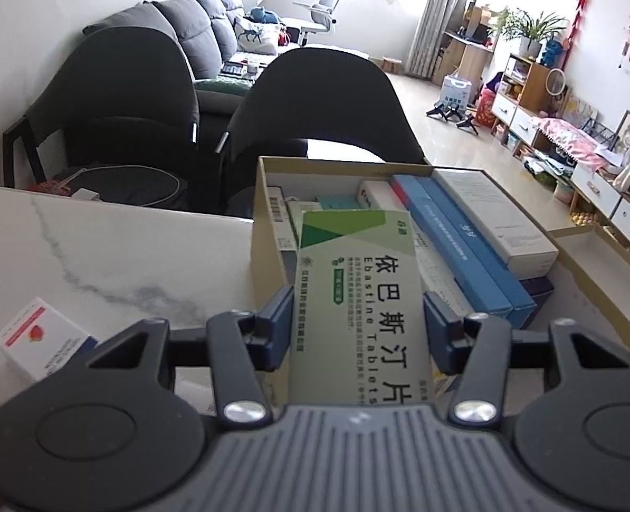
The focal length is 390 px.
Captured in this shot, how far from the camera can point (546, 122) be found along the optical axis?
93.33 inches

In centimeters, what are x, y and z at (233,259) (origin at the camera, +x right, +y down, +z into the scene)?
(-8.0, 0.4, 38.2)

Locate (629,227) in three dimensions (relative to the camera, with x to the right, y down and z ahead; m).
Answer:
(1.718, -0.098, 1.650)

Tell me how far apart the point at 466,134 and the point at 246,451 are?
3.376 meters

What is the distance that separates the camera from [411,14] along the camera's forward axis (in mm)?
3843

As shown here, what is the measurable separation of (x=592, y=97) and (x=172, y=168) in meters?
2.803

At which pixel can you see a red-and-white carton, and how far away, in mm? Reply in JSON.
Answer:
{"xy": [41, 339], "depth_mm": 233}

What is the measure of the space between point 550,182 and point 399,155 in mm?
2076

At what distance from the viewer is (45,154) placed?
2.903 feet

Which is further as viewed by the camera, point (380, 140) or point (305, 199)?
point (380, 140)

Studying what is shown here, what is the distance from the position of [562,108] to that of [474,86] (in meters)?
1.261

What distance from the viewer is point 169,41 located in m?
0.840

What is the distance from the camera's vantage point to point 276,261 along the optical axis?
9.38 inches

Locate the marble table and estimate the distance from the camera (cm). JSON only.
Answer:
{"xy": [94, 259], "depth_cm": 34.1}

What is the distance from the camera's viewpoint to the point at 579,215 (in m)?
2.136

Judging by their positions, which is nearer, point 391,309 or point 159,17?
point 391,309

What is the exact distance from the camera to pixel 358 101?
94.6 centimetres

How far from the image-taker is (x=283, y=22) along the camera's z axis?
2.910m

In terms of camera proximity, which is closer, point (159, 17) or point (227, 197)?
point (227, 197)
